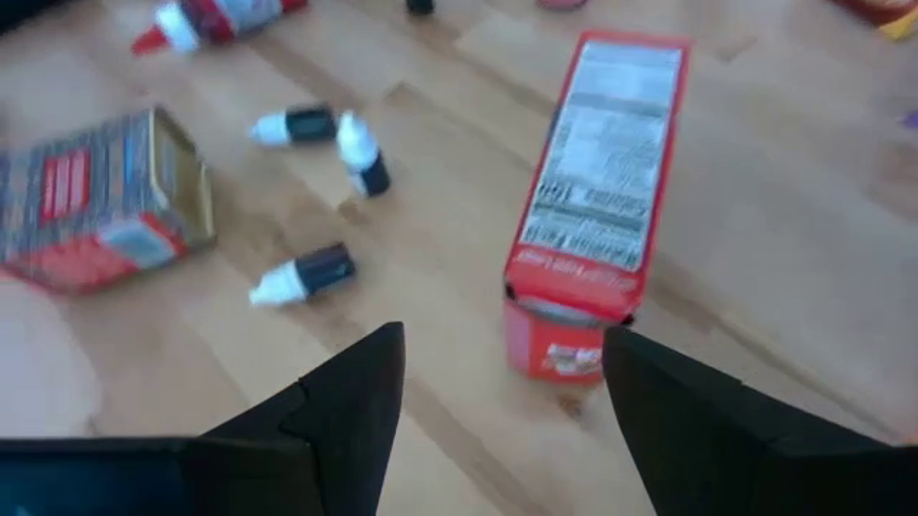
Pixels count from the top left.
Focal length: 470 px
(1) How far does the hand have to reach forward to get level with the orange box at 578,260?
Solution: ~3.2 centimetres
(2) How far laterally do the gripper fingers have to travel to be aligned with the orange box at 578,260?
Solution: right 2.4 centimetres
